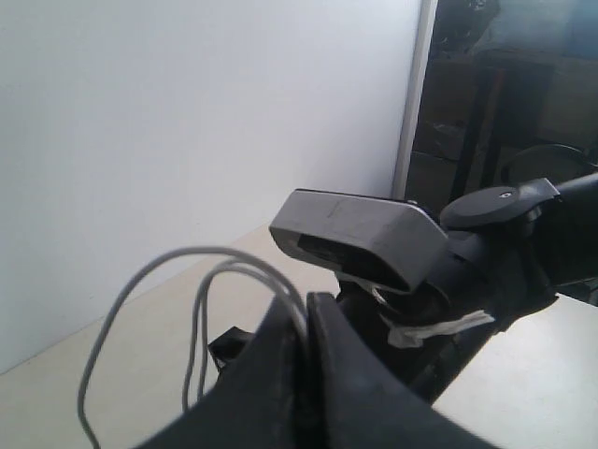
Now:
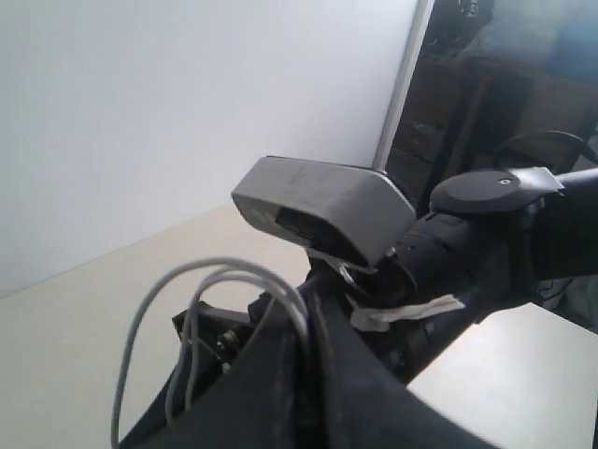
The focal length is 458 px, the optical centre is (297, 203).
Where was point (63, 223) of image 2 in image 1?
[101, 267]
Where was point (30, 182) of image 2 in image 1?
[67, 233]
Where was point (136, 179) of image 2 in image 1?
[166, 216]
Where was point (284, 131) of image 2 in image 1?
[303, 151]
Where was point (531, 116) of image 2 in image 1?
[553, 102]
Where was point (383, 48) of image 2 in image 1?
[391, 56]
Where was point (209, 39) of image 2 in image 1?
[220, 75]
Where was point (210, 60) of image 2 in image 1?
[223, 94]
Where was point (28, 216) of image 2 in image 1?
[69, 265]
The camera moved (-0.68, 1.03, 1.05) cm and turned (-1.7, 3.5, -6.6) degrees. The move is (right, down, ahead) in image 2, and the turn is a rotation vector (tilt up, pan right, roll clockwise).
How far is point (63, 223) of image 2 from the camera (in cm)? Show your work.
Same point in image 1: (101, 267)
Lens distortion: small
Corrected for the turn = (101, 267) rotated by (1.7, -3.5, 6.6) degrees = (62, 230)
Disparity in y = 230 − 223 = 7 px, too small to triangulate
Estimated depth ≈ 66.3 cm
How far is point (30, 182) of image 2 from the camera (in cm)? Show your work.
Same point in image 1: (67, 233)
Lens distortion: small
Corrected for the turn = (67, 233) rotated by (1.7, -3.5, 6.6) degrees = (30, 191)
Disparity in y = 191 − 182 = 9 px, too small to triangulate
Estimated depth ≈ 59.8 cm
